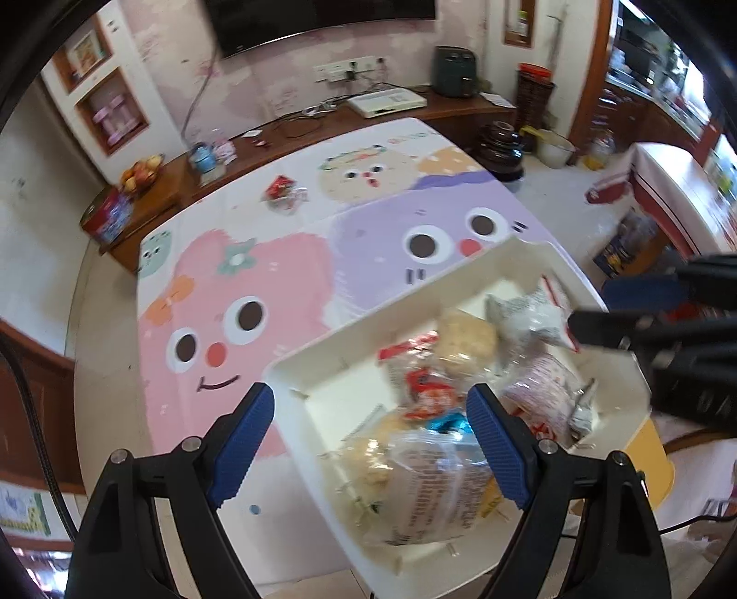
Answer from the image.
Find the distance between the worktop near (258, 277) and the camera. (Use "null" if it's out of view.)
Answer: 375 millimetres
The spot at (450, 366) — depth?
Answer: 239 millimetres
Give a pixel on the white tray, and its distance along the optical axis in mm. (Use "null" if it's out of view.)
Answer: (295, 369), 248 millimetres
